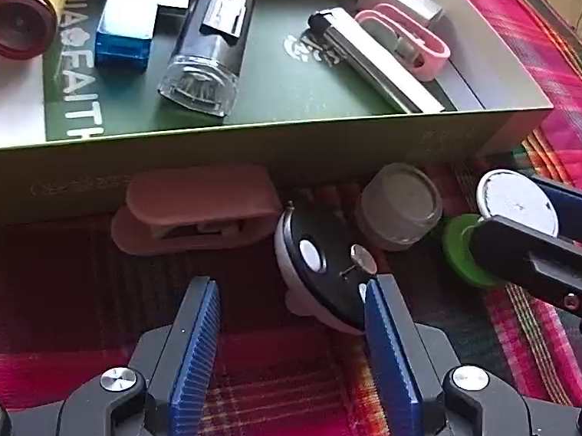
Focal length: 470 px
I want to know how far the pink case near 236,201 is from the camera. approx. 132 mm
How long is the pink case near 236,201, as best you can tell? approx. 50 mm
